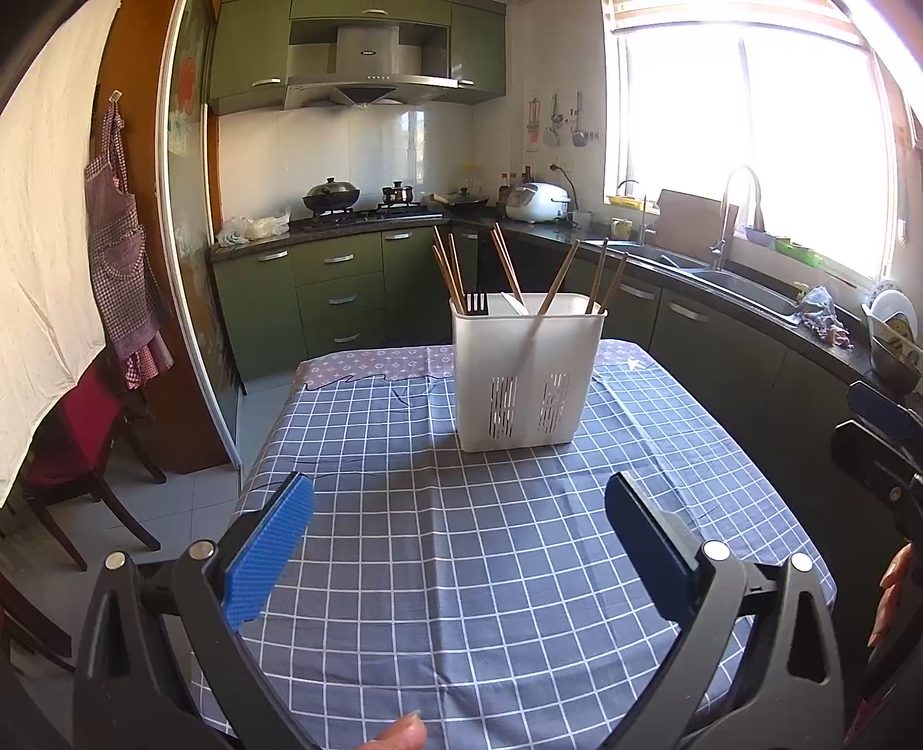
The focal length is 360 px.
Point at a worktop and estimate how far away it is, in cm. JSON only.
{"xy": [520, 548], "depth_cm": 27.5}
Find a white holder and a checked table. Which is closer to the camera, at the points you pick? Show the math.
White holder: pixel (528, 375), depth ≈ 33.1 cm
Checked table: pixel (462, 548), depth ≈ 27.7 cm
Comparison: 27.7 < 33.1
Closer: checked table
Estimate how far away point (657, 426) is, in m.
0.410
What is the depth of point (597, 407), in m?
0.449
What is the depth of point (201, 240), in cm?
121.8
